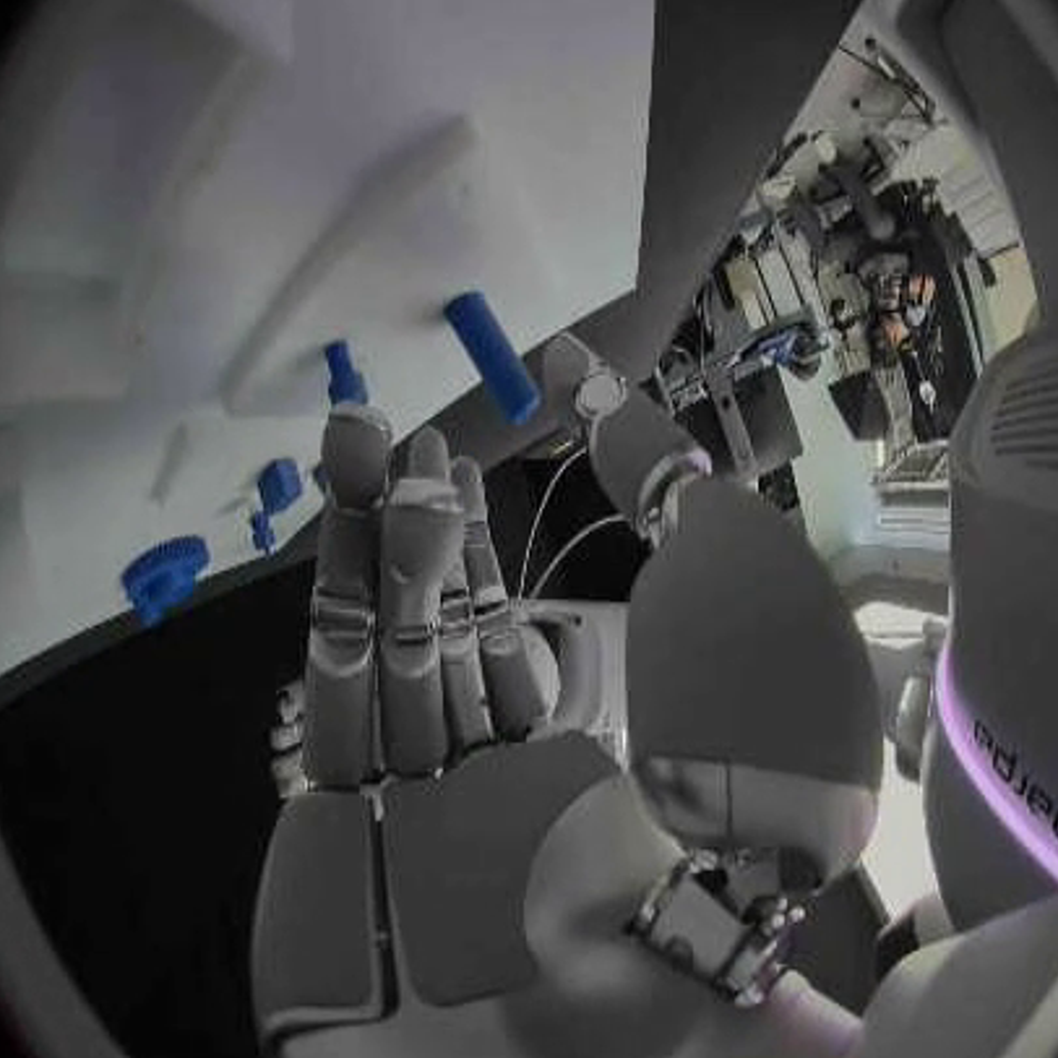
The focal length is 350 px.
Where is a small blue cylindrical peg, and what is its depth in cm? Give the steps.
Pixel: (504, 376)
Edges: (459, 298), (528, 414)
Size in pixels = sqrt((528 - 459)^2 + (414 - 298)^2) = 135 px
Physical size: about 4.6 cm
Distance from the camera = focal length * physical size / size in pixels = 350 * 4.6 / 135 = 11.9 cm
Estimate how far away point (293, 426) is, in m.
0.13
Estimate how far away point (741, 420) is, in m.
1.16
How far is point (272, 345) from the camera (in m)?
0.08
